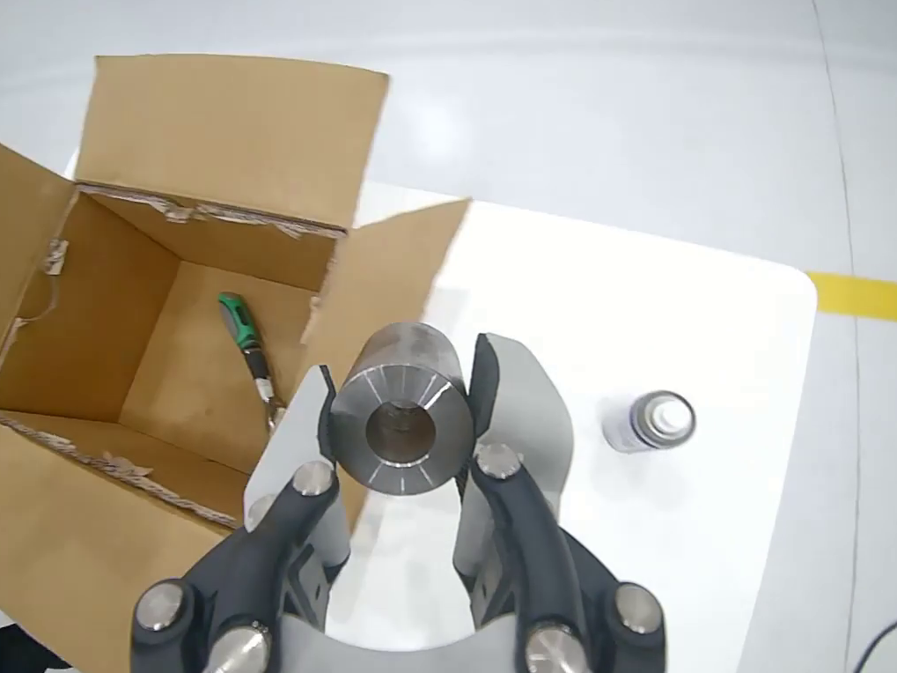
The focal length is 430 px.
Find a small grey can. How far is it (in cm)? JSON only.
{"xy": [650, 420], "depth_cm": 30.2}
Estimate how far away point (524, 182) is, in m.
1.13
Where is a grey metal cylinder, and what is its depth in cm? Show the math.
Position in the image: (404, 413)
Edge pixels: (330, 426), (464, 394)
Span in the image = √((464 − 330)² + (426 − 394)²) = 138 px
Actual span ≈ 3.5 cm
Depth = focal length × actual span / span in the image = 430 × 3.5 / 138 = 10.9 cm
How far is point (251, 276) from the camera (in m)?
0.51
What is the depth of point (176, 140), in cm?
35.6
